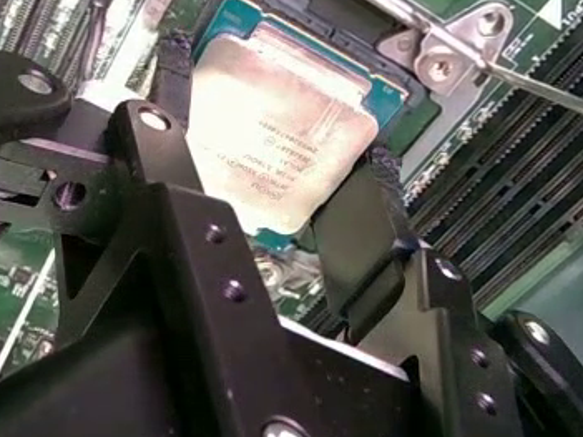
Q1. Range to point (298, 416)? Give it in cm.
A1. 6.8 cm

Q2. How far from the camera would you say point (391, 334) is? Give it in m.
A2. 0.114 m

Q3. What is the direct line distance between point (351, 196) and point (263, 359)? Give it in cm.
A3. 8.3 cm

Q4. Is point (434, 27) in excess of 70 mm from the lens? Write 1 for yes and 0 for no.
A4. 1

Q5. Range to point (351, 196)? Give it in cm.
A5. 15.1 cm

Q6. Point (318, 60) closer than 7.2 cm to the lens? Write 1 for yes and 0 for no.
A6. 0

